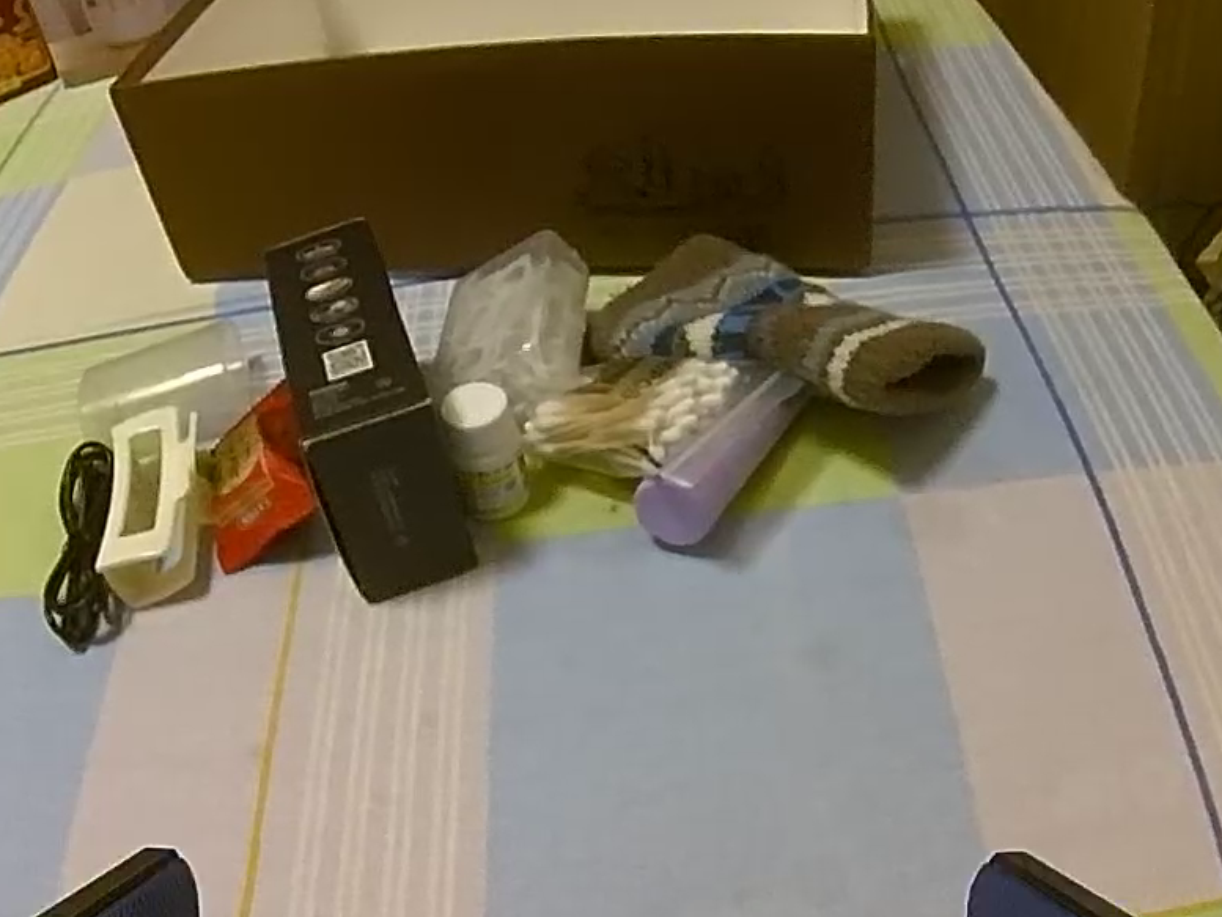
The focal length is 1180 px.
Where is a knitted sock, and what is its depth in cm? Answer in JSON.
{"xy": [809, 334], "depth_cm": 39.9}
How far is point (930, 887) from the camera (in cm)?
31.9
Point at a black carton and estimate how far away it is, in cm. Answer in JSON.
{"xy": [368, 420], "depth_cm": 35.8}
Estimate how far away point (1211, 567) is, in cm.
37.4
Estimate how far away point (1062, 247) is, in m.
0.497
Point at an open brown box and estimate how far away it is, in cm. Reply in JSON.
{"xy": [526, 153], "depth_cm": 47.4}
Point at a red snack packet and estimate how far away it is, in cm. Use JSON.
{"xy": [258, 491], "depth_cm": 42.3}
